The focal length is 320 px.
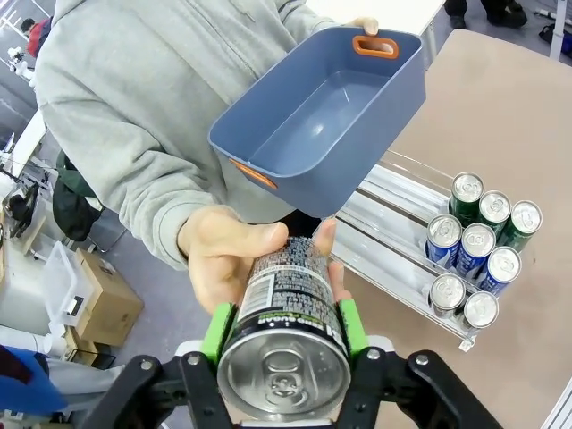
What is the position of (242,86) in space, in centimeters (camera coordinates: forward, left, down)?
(49.5, 7.4, -21.4)

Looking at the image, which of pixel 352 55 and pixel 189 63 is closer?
pixel 189 63

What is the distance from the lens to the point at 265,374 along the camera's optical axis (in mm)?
105

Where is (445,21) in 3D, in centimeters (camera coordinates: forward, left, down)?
(184.8, -115.3, -142.7)

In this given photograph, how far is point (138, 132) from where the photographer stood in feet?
1.428

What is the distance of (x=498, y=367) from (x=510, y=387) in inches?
1.82

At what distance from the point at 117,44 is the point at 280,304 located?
45.1 centimetres

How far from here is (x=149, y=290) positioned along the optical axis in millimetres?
1979

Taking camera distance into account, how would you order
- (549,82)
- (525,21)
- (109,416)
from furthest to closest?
(525,21) → (549,82) → (109,416)

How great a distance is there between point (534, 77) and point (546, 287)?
1.708 feet

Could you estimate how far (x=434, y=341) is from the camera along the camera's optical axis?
1.604 feet

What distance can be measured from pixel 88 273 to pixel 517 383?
84.21 inches

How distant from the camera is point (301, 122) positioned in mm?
496

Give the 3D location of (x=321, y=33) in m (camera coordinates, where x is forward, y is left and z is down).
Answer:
(0.459, -0.054, -0.295)

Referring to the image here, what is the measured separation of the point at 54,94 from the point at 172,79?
18.6 cm

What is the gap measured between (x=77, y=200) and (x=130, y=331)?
0.960 meters

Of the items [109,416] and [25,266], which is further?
[25,266]

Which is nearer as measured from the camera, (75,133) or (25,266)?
(75,133)

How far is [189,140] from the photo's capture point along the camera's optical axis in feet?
1.640

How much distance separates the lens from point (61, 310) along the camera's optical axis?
150.2 cm

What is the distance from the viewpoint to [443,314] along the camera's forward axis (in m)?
0.435

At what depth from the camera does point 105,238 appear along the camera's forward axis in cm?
243.5

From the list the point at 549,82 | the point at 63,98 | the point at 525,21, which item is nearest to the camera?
the point at 63,98
